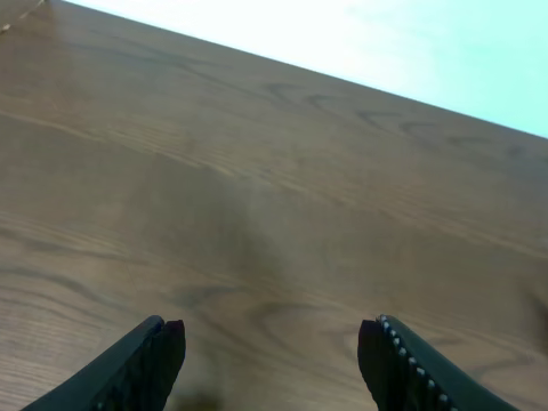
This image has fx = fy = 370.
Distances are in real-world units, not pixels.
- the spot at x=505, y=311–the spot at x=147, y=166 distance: 0.598 m.
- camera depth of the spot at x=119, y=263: 0.491 m.
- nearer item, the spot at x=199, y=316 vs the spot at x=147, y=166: The spot at x=199, y=316.
